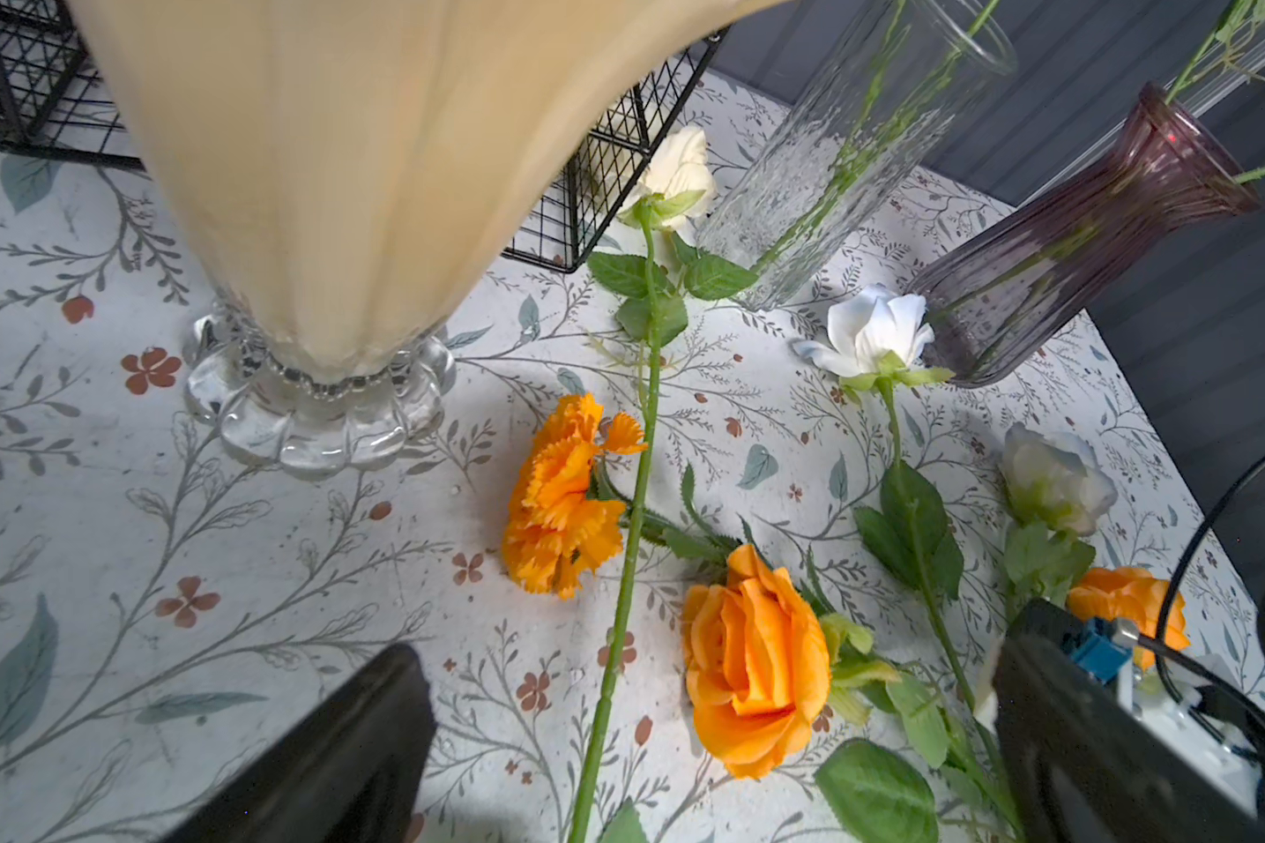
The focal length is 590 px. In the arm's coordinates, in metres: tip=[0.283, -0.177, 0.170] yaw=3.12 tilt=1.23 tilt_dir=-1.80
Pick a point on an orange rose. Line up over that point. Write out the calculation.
Orange rose: at (757, 660)
Spot straight below the gripper: (479, 777)
Offset right in the image ≈ 0.073 m
Offset up in the image ≈ 0.030 m
Image right, in the arm's axes = (cos(yaw), sin(yaw)) = (cos(3.12), sin(3.12)) = (-1.000, 0.022)
Image up, in the arm's axes = (-sin(yaw), cos(yaw)) = (-0.022, -1.000)
Move = offset right × image right + offset up × image up = 0.073 × (-1.000, 0.022) + 0.030 × (-0.022, -1.000) = (-0.074, -0.028) m
Target = tip + move = (0.283, -0.177) + (-0.074, -0.028) = (0.209, -0.205) m
Distance to move = √((-0.074)² + (-0.028)²) = 0.079 m
Already lined up (within 0.02 m)? 0.079 ≥ 0.02, so no
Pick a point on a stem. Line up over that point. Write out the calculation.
Stem: at (651, 399)
Spot straight below the gripper: (479, 777)
Offset right in the image ≈ 0.047 m
Offset up in the image ≈ 0.148 m
Image right, in the arm's axes = (cos(yaw), sin(yaw)) = (cos(3.12), sin(3.12)) = (-1.000, 0.022)
Image up, in the arm's axes = (-sin(yaw), cos(yaw)) = (-0.022, -1.000)
Move = offset right × image right + offset up × image up = 0.047 × (-1.000, 0.022) + 0.148 × (-0.022, -1.000) = (-0.050, -0.147) m
Target = tip + move = (0.283, -0.177) + (-0.050, -0.147) = (0.233, -0.324) m
Distance to move = √((-0.050)² + (-0.147)²) = 0.155 m
Already lined up (within 0.02 m)? 0.155 ≥ 0.02, so no
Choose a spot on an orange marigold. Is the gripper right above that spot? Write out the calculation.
Orange marigold: at (563, 527)
Spot straight below the gripper: (479, 777)
Offset right in the image ≈ 0.007 m
Offset up in the image ≈ 0.072 m
Image right, in the arm's axes = (cos(yaw), sin(yaw)) = (cos(3.12), sin(3.12)) = (-1.000, 0.022)
Image up, in the arm's axes = (-sin(yaw), cos(yaw)) = (-0.022, -1.000)
Move = offset right × image right + offset up × image up = 0.007 × (-1.000, 0.022) + 0.072 × (-0.022, -1.000) = (-0.009, -0.072) m
Target = tip + move = (0.283, -0.177) + (-0.009, -0.072) = (0.274, -0.249) m
Distance to move = √((-0.009)² + (-0.072)²) = 0.073 m
Lined up (within 0.02 m)? 0.073 ≥ 0.02, so no
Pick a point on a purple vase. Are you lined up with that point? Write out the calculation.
Purple vase: at (1016, 281)
Spot straight below the gripper: (479, 777)
Offset right in the image ≈ 0.294 m
Offset up in the image ≈ 0.281 m
Image right, in the arm's axes = (cos(yaw), sin(yaw)) = (cos(3.12), sin(3.12)) = (-1.000, 0.022)
Image up, in the arm's axes = (-sin(yaw), cos(yaw)) = (-0.022, -1.000)
Move = offset right × image right + offset up × image up = 0.294 × (-1.000, 0.022) + 0.281 × (-0.022, -1.000) = (-0.300, -0.275) m
Target = tip + move = (0.283, -0.177) + (-0.300, -0.275) = (-0.017, -0.452) m
Distance to move = √((-0.300)² + (-0.275)²) = 0.407 m
Lined up (within 0.02 m)? 0.407 ≥ 0.02, so no
